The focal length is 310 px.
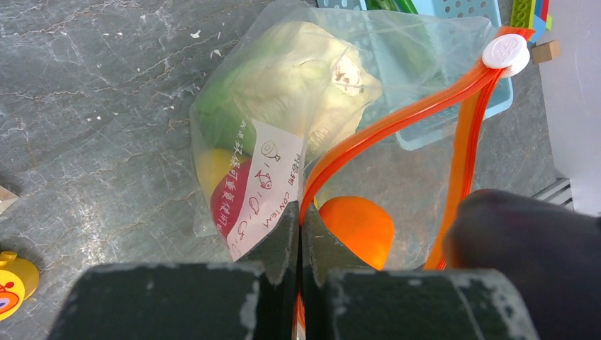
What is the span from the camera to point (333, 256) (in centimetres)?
8.4

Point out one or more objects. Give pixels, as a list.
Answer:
- zipper (397,117)
- zip-top bag (234,142)

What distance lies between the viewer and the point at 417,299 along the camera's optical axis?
3.1 cm

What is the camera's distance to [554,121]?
1.941 ft

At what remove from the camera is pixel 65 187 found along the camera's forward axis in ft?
0.83

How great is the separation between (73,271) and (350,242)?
0.24m

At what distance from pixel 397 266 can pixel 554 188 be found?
16.44 inches

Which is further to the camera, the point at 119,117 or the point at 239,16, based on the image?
the point at 239,16

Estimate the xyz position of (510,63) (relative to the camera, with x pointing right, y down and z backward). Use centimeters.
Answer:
(8.1, -4.2, -11.9)

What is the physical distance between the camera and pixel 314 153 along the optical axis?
18.4 centimetres

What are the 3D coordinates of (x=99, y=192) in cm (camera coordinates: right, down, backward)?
(-17.9, 1.9, -26.5)

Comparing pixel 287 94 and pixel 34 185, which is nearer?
pixel 287 94

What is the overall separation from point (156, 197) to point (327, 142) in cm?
18.6

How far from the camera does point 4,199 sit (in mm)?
222

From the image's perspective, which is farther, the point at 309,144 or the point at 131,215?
the point at 131,215

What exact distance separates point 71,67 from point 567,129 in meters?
0.77

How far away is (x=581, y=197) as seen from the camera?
61.2 centimetres

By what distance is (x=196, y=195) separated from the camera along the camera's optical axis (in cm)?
30.1
